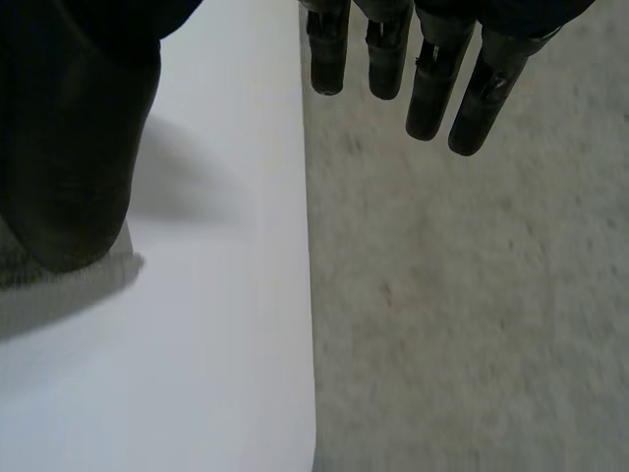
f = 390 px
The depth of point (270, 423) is 0.407 m.
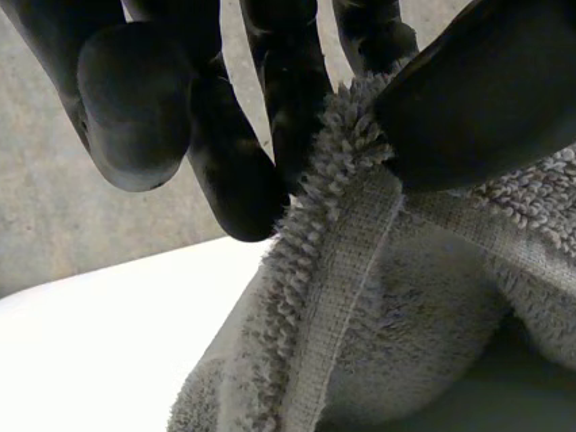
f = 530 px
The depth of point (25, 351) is 0.452 m.
